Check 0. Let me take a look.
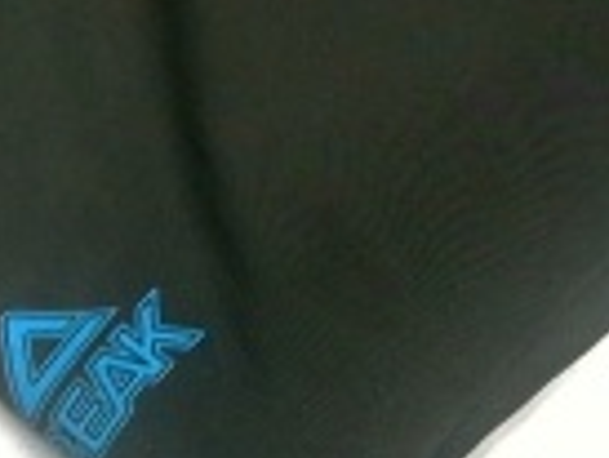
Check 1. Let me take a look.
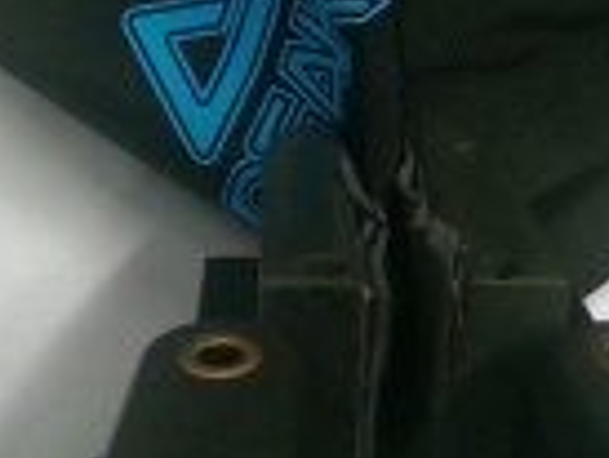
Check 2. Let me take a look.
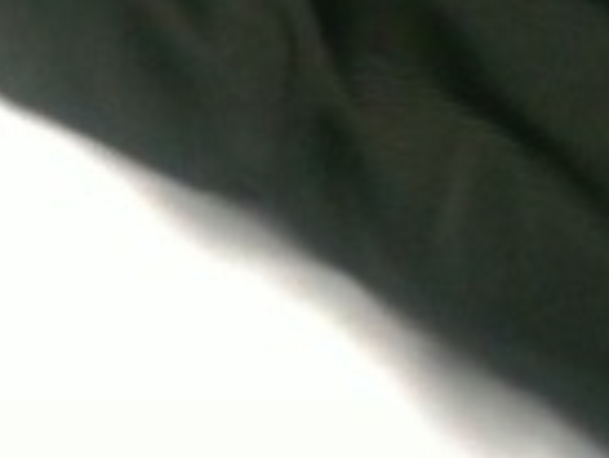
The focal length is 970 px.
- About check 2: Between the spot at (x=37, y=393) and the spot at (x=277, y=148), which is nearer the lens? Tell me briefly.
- The spot at (x=37, y=393), by the look of it.
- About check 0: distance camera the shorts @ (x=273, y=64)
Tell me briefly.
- The depth is 0.200 metres.
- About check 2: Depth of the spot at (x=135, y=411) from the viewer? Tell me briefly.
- Close to 0.160 metres.
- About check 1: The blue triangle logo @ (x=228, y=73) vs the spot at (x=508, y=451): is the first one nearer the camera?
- no
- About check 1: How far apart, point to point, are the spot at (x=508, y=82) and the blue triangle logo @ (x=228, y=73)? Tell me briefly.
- About 0.036 metres apart.
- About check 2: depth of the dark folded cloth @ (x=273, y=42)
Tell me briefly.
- Roughly 0.199 metres from the viewpoint.
